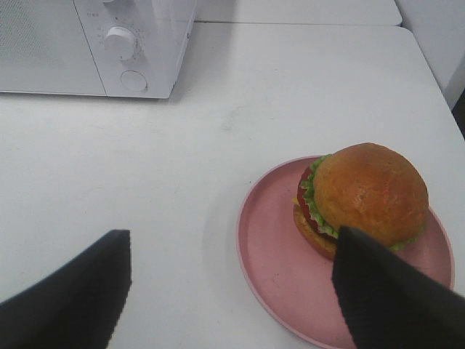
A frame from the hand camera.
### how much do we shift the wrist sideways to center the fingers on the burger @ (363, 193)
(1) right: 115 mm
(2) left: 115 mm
(1)

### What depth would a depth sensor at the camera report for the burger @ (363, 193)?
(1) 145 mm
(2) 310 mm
(2)

